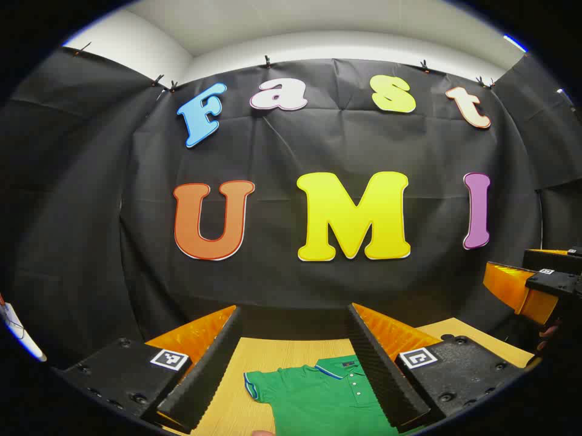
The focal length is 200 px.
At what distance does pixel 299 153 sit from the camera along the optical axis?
548mm

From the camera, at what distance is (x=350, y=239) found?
1.662ft

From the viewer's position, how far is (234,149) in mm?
584

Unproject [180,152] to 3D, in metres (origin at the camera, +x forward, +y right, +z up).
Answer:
(0.597, -0.410, 0.273)

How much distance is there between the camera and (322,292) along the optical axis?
1.673ft

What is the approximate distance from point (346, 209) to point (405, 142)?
0.33 meters

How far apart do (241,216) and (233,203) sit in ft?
0.17

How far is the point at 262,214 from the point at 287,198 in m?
0.09

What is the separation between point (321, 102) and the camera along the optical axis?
549mm

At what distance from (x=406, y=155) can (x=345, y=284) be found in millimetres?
486

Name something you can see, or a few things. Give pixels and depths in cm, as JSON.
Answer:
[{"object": "wooden table", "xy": [270, 355], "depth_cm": 41.4}]

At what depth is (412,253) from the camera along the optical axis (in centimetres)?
49.0

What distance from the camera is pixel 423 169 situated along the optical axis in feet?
1.63

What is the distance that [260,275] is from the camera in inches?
20.94

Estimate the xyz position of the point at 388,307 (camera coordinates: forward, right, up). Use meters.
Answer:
(0.488, 0.300, -0.317)
